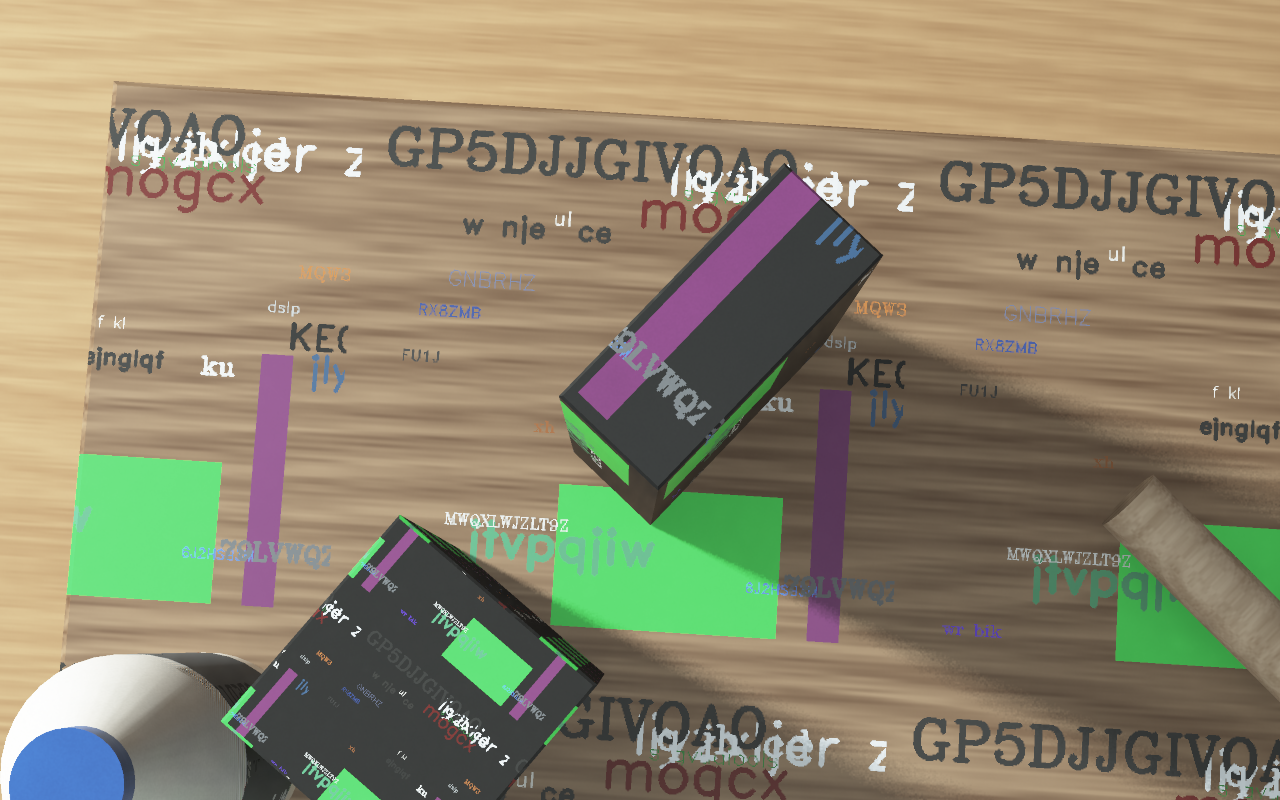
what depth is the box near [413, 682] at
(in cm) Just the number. 56.1
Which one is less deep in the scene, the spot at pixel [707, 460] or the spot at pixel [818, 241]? spot at pixel [818, 241]
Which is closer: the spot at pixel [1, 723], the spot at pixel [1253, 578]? spot at pixel [1253, 578]
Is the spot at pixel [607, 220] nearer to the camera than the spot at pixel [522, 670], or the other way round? spot at pixel [522, 670]
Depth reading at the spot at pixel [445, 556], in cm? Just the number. 56.5
